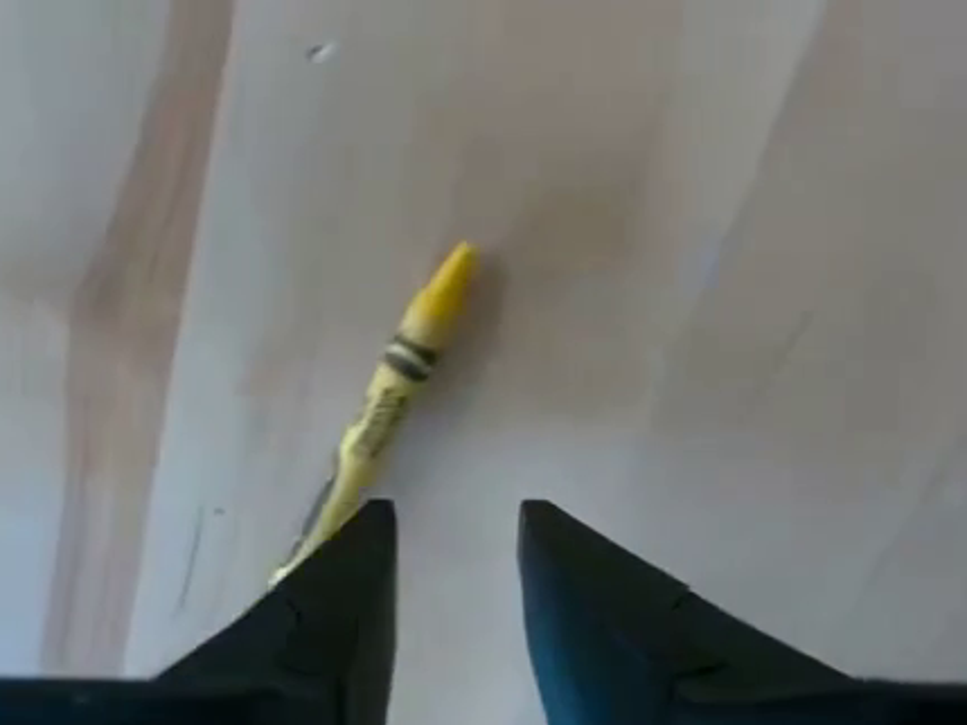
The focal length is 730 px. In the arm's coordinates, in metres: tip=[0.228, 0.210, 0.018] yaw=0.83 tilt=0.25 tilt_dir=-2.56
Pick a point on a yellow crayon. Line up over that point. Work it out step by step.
Yellow crayon: pixel (406, 377)
Where the gripper would land: (491, 472)
Error right in the image ≈ -0.014 m
Error up in the image ≈ 0.018 m
Image right, in the arm's axes = (cos(yaw), sin(yaw)) = (cos(0.83), sin(0.83)) = (0.675, 0.738)
Image up, in the arm's axes = (-sin(yaw), cos(yaw)) = (-0.738, 0.675)
Move = error right · image right + error up · image up = -0.014 · (0.675, 0.738) + 0.018 · (-0.738, 0.675) = (-0.023, 0.002) m
New position = tip + move = (0.228, 0.210) + (-0.023, 0.002) = (0.205, 0.212) m
Length of the move = √((-0.023)² + 0.002²) = 0.023 m
Lined up to begin with (within 0.02 m)? 0.023 ≥ 0.02, so no
